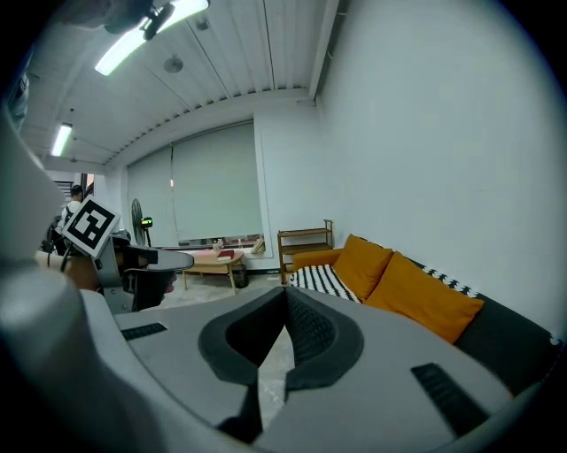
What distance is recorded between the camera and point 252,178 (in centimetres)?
203.7

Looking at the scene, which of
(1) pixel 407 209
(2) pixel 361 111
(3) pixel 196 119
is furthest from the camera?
(3) pixel 196 119

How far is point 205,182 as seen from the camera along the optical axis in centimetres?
208.5

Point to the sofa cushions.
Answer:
(416, 296)

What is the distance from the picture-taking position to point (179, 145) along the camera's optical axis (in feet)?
6.696

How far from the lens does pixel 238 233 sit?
7.062 feet

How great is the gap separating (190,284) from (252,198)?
169.4cm

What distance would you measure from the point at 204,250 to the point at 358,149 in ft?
8.525

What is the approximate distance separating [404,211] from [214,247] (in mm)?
2377

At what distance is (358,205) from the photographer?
1212 millimetres

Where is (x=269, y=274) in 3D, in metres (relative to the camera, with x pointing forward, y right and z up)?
(1.995, -0.224, -0.831)

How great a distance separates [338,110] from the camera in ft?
4.045

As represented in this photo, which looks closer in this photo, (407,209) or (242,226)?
(407,209)

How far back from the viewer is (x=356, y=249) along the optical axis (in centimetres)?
100.8

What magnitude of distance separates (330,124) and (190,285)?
10.159 feet

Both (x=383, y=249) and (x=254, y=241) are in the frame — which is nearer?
(x=383, y=249)

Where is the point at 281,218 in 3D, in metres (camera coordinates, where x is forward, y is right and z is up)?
(1.947, -0.043, 0.046)

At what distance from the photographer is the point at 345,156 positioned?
134.2cm
